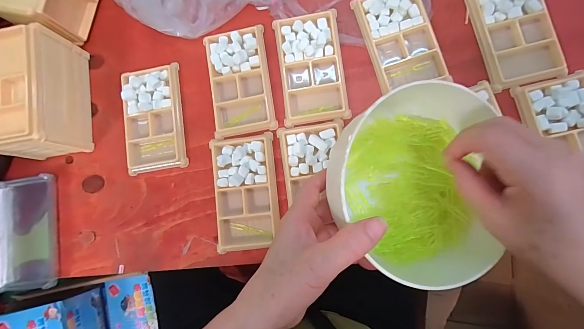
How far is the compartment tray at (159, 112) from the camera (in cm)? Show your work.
Edges: (148, 69), (158, 170)
Real size ≈ 13.0 cm
Size in pixels = √((158 − 148)² + (170 − 69)²) = 101 px
Focal length ≈ 300 px
Distance = focal length × real size / size in pixels = 300 × 13.0 / 101 = 38.6 cm
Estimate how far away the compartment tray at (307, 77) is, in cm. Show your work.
Edges: (303, 15), (318, 122)
Real size ≈ 13.1 cm
Size in pixels = √((318 − 303)² + (122 − 15)²) = 108 px
Distance = focal length × real size / size in pixels = 300 × 13.1 / 108 = 36.4 cm
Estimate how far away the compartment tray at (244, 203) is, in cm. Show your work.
Edges: (241, 137), (249, 250)
Real size ≈ 13.6 cm
Size in pixels = √((249 − 241)² + (250 − 137)²) = 113 px
Distance = focal length × real size / size in pixels = 300 × 13.6 / 113 = 36.1 cm
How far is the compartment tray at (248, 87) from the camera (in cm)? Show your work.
Edges: (231, 31), (246, 133)
Real size ≈ 13.0 cm
Size in pixels = √((246 − 231)² + (133 − 31)²) = 103 px
Distance = focal length × real size / size in pixels = 300 × 13.0 / 103 = 37.9 cm
